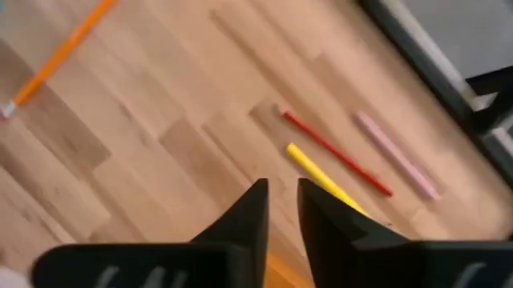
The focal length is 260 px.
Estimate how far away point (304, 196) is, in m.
0.092
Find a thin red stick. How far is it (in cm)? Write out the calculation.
Location: (337, 154)
Opposite edges: (284, 112), (391, 195)
Span in pixels = sqrt((391 - 284)^2 + (195 - 112)^2) = 135 px
Actual span: about 16.1 cm
Depth = focal length * actual span / span in pixels = 260 * 16.1 / 135 = 31.0 cm
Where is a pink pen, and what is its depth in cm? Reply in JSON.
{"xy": [397, 156], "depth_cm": 31.0}
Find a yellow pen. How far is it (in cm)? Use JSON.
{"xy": [321, 178], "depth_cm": 29.4}
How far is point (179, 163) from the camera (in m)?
0.283
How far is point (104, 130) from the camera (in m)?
0.275
